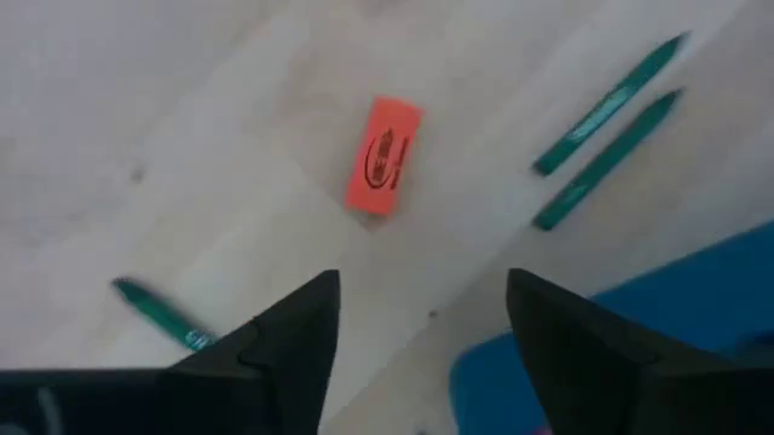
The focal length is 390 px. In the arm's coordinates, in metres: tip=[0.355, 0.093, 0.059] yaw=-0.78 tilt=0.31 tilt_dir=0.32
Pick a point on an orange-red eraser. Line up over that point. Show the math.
Orange-red eraser: pixel (385, 155)
Spot straight below the gripper: (393, 253)
Offset right in the picture ~ -0.004 m
Offset up in the picture ~ 0.042 m
Picture right, in the arm's axes = (cos(yaw), sin(yaw)) = (cos(-0.78), sin(-0.78)) = (0.711, -0.703)
Picture up, in the arm's axes = (-sin(yaw), cos(yaw)) = (0.703, 0.711)
Move = offset right * picture right + offset up * picture up = -0.004 * (0.711, -0.703) + 0.042 * (0.703, 0.711) = (0.027, 0.033) m
Goal = tip + move = (0.355, 0.093) + (0.027, 0.033) = (0.382, 0.126) m
Length of the move = sqrt(0.027**2 + 0.033**2) = 0.043 m
Lined up before moving (within 0.02 m)? 0.043 >= 0.02, so no
